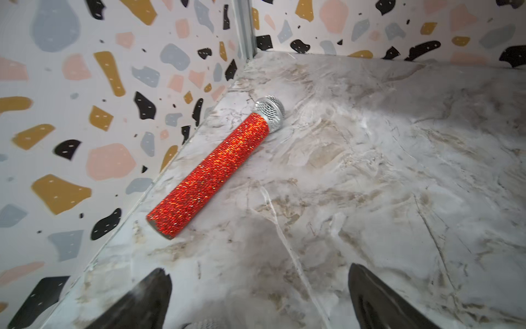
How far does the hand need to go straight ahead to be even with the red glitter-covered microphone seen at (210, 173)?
5.3 in
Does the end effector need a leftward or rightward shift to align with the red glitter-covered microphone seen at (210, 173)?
left
